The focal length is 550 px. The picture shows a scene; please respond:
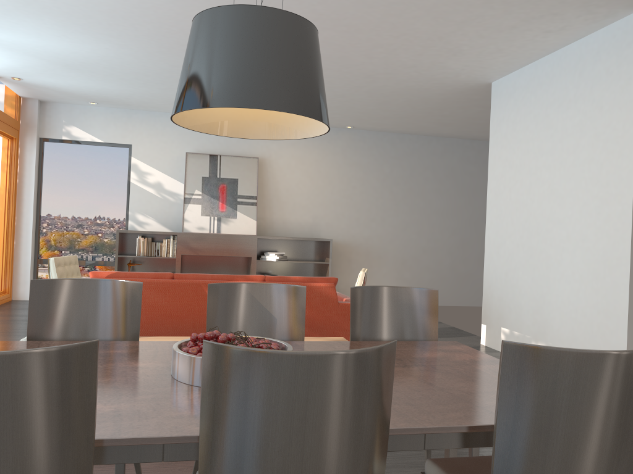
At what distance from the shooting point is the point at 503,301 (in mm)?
6137

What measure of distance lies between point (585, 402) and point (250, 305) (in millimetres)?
1691

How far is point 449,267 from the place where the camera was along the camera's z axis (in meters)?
10.3

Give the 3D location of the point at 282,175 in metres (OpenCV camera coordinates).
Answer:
(-0.60, -0.99, 9.56)

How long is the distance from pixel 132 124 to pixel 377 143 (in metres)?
4.23

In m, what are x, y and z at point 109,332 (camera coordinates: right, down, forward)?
(-0.96, 0.47, 2.55)

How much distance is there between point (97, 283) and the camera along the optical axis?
8.47ft

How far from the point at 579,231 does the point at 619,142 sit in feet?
2.81

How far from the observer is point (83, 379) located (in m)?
1.18

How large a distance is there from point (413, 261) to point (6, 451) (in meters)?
9.33

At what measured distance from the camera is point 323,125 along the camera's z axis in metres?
2.06

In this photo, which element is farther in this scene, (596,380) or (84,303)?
(84,303)

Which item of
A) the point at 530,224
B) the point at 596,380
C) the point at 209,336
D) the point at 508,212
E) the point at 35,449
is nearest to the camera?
the point at 35,449

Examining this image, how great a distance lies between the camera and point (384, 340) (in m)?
2.85

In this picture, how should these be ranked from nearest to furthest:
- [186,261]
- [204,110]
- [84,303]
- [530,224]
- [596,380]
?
[596,380] → [204,110] → [84,303] → [530,224] → [186,261]

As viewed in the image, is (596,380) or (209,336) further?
(209,336)

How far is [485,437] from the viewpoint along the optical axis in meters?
1.55

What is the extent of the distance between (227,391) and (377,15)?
4.24 meters

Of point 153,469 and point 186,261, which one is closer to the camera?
point 153,469

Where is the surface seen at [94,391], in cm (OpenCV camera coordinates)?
(-49, 35, 121)

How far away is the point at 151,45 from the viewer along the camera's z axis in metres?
5.81

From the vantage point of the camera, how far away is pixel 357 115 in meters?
8.67

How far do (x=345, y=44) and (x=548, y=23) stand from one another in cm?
188
